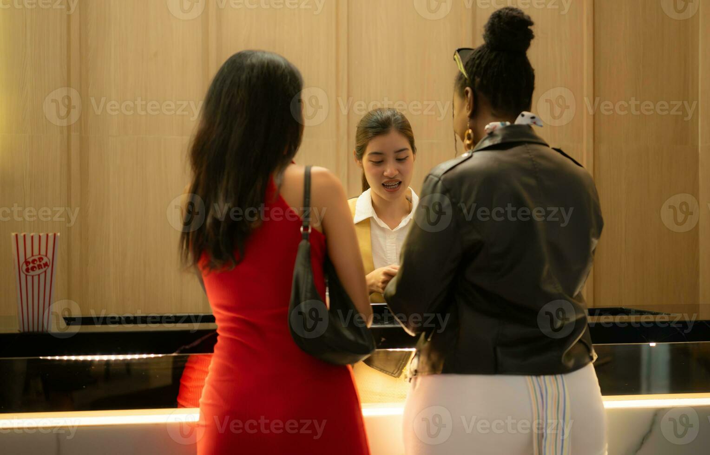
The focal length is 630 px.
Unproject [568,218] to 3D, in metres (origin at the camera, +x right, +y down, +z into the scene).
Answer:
(0.44, -0.02, 1.30)

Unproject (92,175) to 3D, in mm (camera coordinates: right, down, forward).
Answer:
(-1650, -328, 3963)

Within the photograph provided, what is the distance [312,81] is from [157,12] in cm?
105

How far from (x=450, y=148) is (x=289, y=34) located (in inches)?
51.6

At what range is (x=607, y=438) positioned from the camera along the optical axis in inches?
67.1

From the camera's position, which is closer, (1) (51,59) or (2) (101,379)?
(2) (101,379)

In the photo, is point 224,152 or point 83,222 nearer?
point 224,152

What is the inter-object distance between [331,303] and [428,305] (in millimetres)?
196

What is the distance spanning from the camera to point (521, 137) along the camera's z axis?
131 cm

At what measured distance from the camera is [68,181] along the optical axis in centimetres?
391

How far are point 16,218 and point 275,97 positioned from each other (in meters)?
3.20

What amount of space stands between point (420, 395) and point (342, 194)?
1.47 feet

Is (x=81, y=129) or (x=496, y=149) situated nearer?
(x=496, y=149)

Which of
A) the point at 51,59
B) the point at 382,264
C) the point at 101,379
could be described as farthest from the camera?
the point at 51,59

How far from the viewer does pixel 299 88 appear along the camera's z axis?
51.7 inches

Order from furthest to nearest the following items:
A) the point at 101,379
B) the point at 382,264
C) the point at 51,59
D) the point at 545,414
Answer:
the point at 51,59 → the point at 382,264 → the point at 101,379 → the point at 545,414

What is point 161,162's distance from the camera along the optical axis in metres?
4.02

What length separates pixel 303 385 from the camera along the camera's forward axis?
4.08 feet

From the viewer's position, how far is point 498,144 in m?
1.30

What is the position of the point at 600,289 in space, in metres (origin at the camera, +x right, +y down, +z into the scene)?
(1.75, 0.44, 4.50)

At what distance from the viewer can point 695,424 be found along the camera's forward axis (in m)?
1.78

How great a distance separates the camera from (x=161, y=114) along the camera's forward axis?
13.1 ft

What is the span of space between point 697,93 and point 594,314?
10.8ft
